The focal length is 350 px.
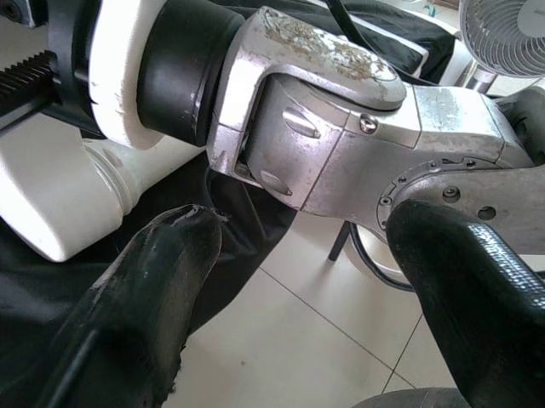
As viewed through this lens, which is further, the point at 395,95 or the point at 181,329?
the point at 395,95

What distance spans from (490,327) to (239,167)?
0.08m

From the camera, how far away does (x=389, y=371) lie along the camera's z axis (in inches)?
32.52

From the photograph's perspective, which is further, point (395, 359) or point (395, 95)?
point (395, 359)

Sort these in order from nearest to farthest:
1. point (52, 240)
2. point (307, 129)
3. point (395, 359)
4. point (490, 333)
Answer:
point (490, 333), point (307, 129), point (52, 240), point (395, 359)

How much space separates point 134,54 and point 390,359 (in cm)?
91.5

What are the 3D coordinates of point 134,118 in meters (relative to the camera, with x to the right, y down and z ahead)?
(-0.040, -0.024, 0.099)

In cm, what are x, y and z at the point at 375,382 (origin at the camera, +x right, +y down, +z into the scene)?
(23.6, 42.6, 81.6)

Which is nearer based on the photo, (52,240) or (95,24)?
(95,24)

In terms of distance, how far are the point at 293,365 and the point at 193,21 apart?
854 millimetres

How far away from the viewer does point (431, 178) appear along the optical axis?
11.3cm

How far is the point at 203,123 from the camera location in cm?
9.9

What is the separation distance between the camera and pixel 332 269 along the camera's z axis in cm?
91.9

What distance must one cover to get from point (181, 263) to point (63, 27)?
63 millimetres

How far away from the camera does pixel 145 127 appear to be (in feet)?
0.35

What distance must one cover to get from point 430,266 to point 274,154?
0.177ft

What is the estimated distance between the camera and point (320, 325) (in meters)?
0.86

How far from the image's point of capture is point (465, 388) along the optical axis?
6.8 cm

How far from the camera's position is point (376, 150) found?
0.10m

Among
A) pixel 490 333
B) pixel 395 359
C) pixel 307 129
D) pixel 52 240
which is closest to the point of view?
pixel 490 333

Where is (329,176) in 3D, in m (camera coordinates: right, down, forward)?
(0.017, -0.008, 0.109)

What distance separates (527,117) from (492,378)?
0.315ft

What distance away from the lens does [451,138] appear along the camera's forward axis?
10.6 centimetres
